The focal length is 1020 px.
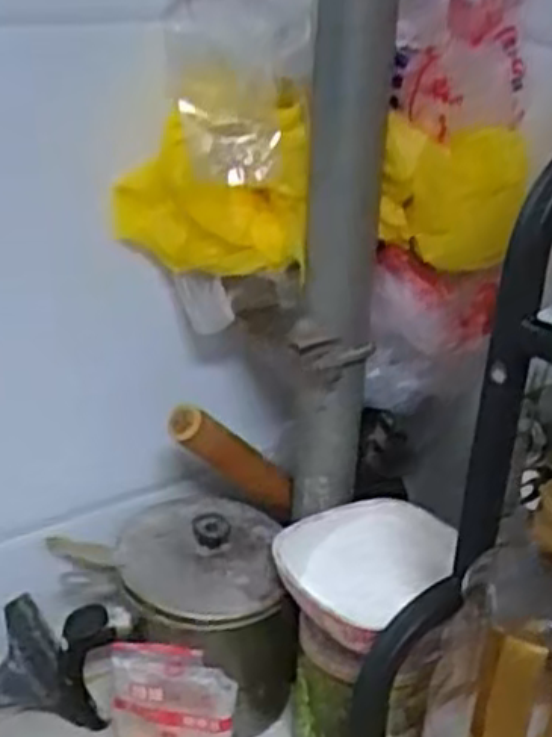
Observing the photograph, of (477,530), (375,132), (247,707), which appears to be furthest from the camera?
(247,707)

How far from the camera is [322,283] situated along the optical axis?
2.015 ft

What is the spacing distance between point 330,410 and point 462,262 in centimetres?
11.9

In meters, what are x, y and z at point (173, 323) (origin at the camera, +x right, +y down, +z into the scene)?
(-0.069, -0.028, 0.706)

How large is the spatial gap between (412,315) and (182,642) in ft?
0.81

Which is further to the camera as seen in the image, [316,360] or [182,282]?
[182,282]

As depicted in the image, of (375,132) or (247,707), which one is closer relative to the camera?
(375,132)

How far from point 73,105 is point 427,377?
0.27 meters

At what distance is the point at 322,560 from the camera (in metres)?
0.64

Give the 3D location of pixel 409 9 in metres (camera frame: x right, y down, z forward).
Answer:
(0.068, -0.177, 0.545)

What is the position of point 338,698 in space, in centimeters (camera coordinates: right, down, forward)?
(3.7, 19.9, 59.0)

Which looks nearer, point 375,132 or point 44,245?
point 375,132

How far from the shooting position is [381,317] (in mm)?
619

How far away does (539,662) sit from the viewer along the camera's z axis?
16.83 inches

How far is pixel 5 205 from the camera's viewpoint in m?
0.64

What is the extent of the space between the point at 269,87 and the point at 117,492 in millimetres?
296

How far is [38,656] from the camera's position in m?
0.69

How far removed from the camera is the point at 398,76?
0.56 meters

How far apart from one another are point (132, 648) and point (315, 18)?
1.231 feet

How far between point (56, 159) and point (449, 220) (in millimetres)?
231

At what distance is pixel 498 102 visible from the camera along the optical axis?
21.86 inches

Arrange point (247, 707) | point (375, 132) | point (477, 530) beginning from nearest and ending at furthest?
point (477, 530) < point (375, 132) < point (247, 707)

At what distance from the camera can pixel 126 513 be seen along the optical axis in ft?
2.36
